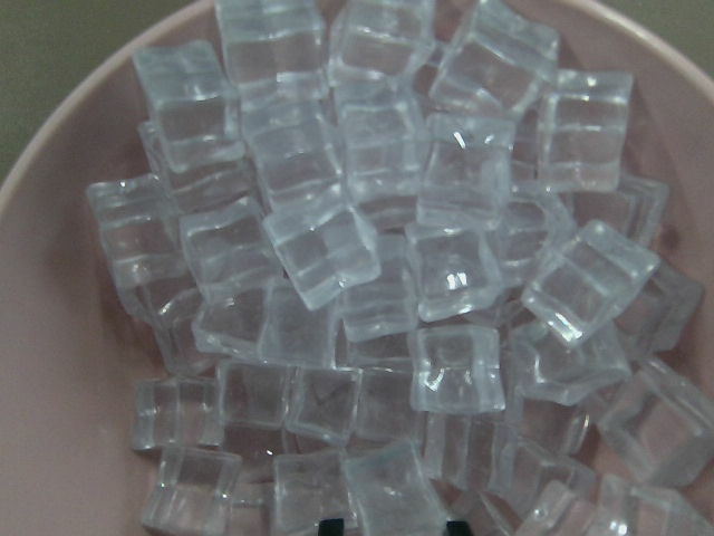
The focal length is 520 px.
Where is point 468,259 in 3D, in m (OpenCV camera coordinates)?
(0.030, -0.003, 0.141)

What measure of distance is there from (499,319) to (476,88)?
66 mm

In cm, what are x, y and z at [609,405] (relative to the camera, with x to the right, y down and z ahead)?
(7.1, 3.8, 14.7)

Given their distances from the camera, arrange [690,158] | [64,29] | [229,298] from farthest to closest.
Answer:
[64,29], [229,298], [690,158]

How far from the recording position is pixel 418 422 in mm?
160

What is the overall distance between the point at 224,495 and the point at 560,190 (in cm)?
13.4

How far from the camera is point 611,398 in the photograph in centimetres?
14.6

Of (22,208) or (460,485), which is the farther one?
(460,485)

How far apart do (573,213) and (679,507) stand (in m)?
0.08

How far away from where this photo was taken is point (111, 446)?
16.0 cm

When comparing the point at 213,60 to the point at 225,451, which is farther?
the point at 225,451

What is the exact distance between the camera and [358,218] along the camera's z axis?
137 mm

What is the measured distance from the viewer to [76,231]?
15.1 centimetres

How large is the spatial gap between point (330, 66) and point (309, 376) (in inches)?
3.53

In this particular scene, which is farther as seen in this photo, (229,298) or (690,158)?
(229,298)

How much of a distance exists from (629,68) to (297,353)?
11.3cm

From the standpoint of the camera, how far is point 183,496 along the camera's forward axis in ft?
0.52

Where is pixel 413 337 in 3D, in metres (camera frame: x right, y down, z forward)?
(0.016, 0.019, 0.151)

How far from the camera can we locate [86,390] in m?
0.16

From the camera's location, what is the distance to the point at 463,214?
13.9cm

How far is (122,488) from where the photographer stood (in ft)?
0.52

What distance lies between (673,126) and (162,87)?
0.13 m

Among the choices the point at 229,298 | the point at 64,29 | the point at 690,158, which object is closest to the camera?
the point at 690,158
